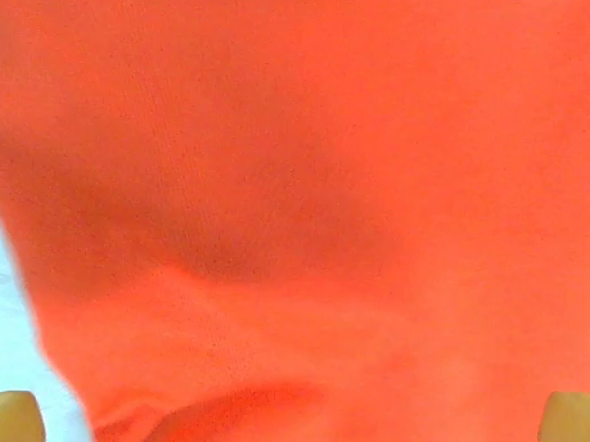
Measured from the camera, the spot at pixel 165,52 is 6.4 inches away.
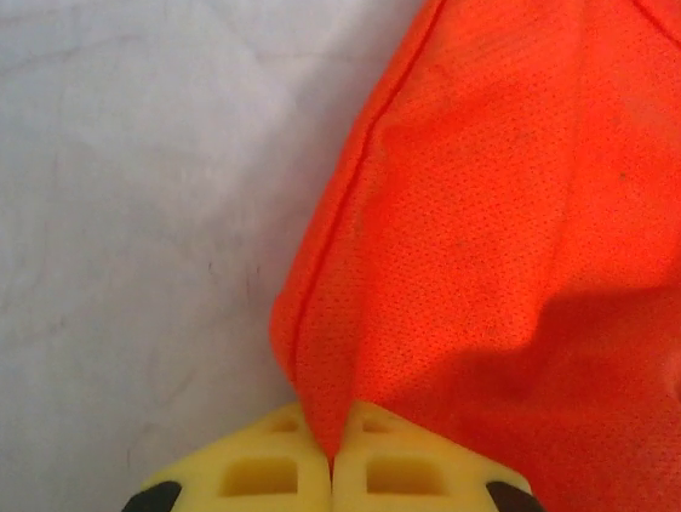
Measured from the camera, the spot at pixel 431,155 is 3.5 inches away.
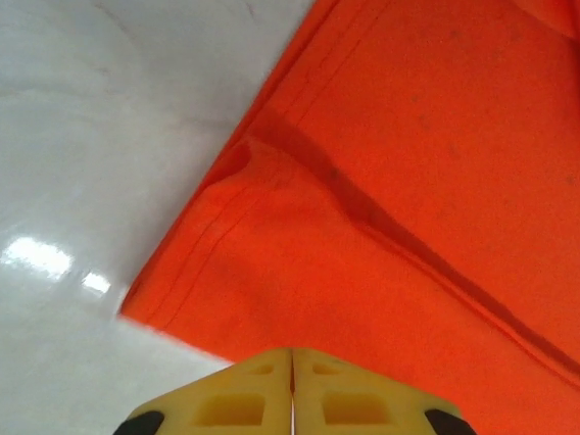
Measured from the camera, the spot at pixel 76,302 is 5.9 inches away.
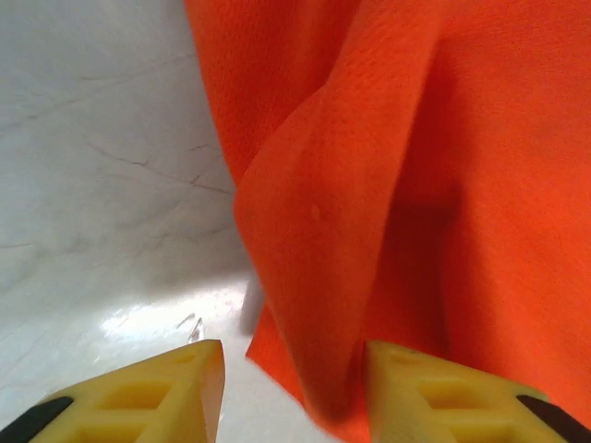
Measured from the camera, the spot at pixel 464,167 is 4.6 inches away.
